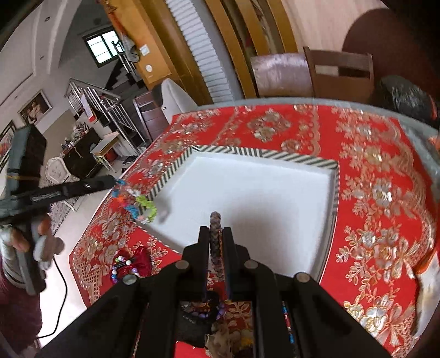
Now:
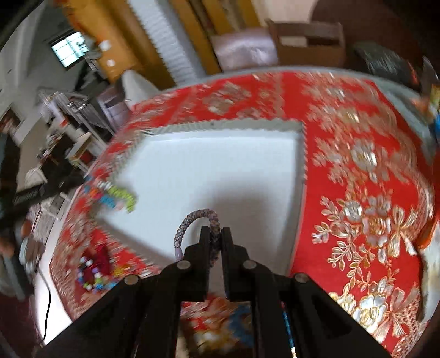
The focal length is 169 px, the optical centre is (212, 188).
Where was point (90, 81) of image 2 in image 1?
[123, 82]
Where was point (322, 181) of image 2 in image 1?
[348, 213]
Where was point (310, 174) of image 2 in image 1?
[339, 207]
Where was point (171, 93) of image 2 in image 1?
[213, 110]
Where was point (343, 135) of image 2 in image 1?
[367, 174]
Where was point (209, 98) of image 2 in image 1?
[251, 122]
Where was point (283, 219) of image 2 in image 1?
[315, 241]
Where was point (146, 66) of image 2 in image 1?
[183, 76]
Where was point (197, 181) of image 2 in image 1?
[245, 202]
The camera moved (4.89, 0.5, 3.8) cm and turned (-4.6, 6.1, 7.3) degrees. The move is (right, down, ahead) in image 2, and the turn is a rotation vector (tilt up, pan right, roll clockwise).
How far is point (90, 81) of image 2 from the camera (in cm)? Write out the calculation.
Same point in image 1: (123, 82)
Lens distortion: too large to triangulate
Depth ≈ 232.5 cm
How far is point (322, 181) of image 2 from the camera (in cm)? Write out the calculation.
Same point in image 1: (348, 213)
Lens distortion: too large to triangulate
Depth ≈ 18.0 cm
